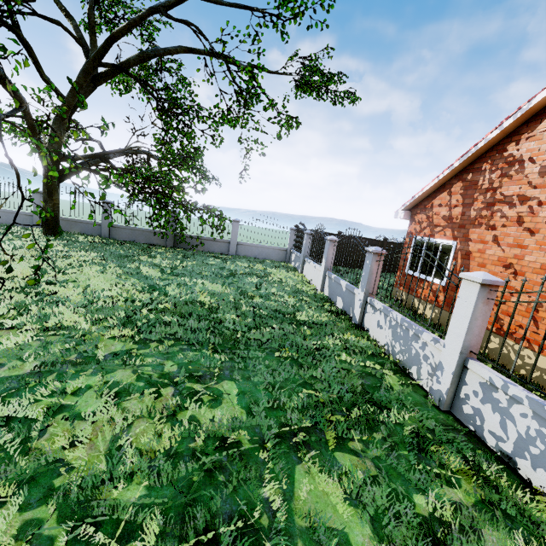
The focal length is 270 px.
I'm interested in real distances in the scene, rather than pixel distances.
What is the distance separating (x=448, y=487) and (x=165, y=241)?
55.0ft

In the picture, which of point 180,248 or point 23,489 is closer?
point 23,489

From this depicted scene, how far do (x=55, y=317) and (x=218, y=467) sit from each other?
15.6 ft

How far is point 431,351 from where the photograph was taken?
204 inches

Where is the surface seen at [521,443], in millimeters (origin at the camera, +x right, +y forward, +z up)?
(3233, 3549, -2212)

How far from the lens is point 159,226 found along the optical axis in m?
15.4

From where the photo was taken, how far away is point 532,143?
6457 millimetres

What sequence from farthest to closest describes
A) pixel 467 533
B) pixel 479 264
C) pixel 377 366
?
1. pixel 479 264
2. pixel 377 366
3. pixel 467 533

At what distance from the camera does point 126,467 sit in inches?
109

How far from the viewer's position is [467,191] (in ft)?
26.6

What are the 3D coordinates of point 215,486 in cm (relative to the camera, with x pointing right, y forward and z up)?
(-60, 283, -222)

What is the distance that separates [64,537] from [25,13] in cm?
1950

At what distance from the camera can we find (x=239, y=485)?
2891mm

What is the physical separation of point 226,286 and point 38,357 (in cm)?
601

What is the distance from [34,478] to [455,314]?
231 inches

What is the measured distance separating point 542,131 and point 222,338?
28.6ft

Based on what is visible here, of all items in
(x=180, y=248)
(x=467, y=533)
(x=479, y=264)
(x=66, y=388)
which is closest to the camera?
(x=467, y=533)

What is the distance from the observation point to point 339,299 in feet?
30.8

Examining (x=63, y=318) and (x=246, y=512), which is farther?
(x=63, y=318)

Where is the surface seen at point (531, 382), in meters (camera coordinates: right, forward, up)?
(5.61, 5.92, -2.38)

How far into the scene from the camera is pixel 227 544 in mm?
2361

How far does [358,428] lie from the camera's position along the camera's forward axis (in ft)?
12.9

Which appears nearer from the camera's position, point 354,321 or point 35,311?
point 35,311
